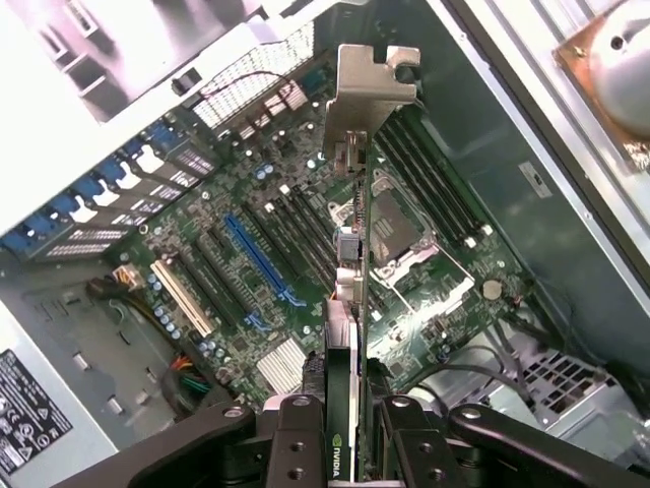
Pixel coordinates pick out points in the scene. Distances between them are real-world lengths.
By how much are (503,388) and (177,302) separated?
0.996ft

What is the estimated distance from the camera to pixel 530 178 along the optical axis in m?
0.279

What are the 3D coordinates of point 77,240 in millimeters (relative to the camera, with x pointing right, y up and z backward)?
(-194, 6, -311)

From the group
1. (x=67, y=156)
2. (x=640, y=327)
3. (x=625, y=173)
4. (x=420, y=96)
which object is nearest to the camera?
(x=67, y=156)

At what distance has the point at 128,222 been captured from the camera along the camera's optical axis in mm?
358

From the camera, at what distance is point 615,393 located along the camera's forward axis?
325 mm

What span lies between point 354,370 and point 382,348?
27.7 centimetres

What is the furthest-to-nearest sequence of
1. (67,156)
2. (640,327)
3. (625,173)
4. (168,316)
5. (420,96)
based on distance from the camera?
(625,173) → (168,316) → (420,96) → (640,327) → (67,156)

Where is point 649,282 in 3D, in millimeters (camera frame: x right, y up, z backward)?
(207, -21, -251)

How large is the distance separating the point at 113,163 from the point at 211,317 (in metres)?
0.179

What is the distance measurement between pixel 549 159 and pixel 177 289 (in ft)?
1.063

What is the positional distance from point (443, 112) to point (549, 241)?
0.139 metres

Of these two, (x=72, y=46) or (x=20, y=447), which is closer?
(x=20, y=447)

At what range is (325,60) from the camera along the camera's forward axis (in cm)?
37.3

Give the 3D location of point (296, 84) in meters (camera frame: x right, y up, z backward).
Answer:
(-0.025, 0.148, -0.361)

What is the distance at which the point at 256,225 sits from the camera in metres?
0.383

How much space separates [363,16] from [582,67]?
0.892ft

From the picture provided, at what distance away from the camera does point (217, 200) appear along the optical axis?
1.286 feet

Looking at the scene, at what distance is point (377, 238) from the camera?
0.395 metres

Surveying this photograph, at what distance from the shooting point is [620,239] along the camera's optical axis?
0.249 meters

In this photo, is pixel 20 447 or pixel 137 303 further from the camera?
pixel 137 303

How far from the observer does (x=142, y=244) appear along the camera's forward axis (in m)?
0.391

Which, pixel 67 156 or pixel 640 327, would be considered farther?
pixel 640 327
